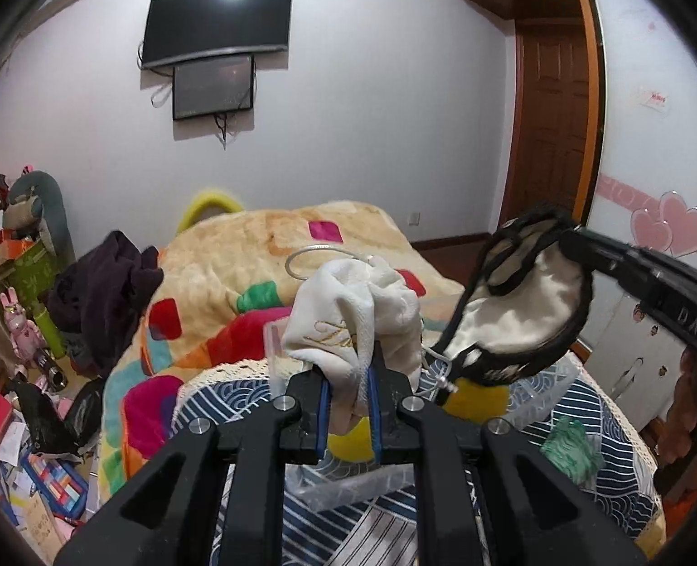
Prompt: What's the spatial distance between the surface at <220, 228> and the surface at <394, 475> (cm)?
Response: Approx. 68.5 cm

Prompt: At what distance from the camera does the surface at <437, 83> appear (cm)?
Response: Approx. 135.7 cm

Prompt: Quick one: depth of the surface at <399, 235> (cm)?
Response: Approx. 80.5 cm

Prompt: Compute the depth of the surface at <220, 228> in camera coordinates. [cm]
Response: Approx. 66.1 cm

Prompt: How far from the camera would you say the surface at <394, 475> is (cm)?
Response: Approx. 13.5 cm

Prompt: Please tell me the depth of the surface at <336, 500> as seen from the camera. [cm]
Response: Approx. 14.4 cm

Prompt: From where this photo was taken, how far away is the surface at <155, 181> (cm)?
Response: Approx. 106.6 cm

